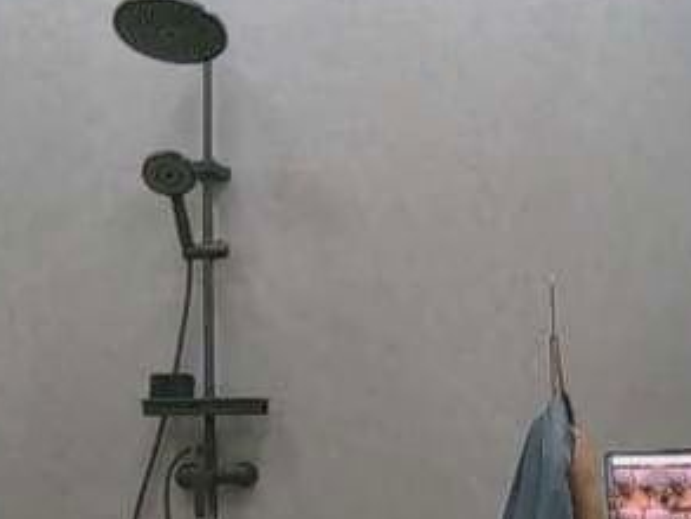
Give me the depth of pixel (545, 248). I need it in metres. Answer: 2.165 m
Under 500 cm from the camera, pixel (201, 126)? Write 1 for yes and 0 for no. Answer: 1
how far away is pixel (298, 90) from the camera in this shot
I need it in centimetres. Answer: 231.8 cm
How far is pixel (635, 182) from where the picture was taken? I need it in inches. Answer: 84.8 in
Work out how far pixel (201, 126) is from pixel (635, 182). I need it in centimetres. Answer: 104.7 cm
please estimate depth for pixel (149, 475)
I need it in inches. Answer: 87.8 in
